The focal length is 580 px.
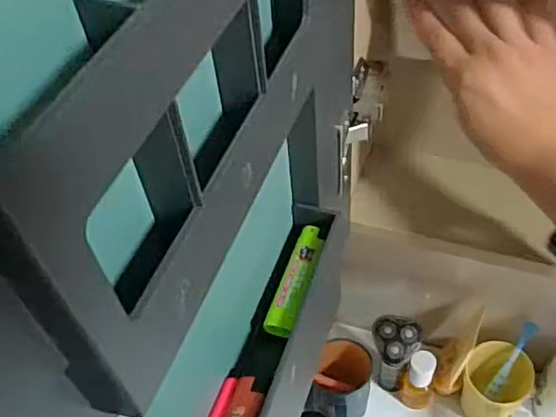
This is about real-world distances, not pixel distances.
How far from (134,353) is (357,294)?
0.676m

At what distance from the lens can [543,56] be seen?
38.1 centimetres

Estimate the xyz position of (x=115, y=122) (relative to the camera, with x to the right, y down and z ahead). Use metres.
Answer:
(-0.036, -0.019, 0.148)

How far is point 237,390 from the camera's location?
0.301 m

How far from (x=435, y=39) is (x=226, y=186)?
0.822 ft

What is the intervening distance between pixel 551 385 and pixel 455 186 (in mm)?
323

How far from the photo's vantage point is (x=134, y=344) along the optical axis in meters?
0.168

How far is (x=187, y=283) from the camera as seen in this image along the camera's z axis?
195 mm

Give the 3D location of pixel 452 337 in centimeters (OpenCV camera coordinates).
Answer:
(24.2, 18.1, 77.0)

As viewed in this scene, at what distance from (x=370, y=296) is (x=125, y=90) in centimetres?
70.8

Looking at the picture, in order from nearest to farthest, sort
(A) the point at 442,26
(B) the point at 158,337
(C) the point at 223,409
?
1. (B) the point at 158,337
2. (C) the point at 223,409
3. (A) the point at 442,26

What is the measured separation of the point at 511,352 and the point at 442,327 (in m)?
0.108

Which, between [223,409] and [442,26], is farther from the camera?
[442,26]

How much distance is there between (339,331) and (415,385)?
149 mm

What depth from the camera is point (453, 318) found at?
76.1cm

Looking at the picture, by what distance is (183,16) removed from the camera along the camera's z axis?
0.167 m

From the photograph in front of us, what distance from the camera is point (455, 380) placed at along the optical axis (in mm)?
700

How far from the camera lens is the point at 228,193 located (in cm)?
21.9

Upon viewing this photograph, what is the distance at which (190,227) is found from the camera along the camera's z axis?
0.194m

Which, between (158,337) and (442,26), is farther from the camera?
(442,26)

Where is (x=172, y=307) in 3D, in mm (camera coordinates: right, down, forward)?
(-32, 32, 186)

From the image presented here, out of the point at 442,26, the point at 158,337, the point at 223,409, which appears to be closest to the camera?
the point at 158,337
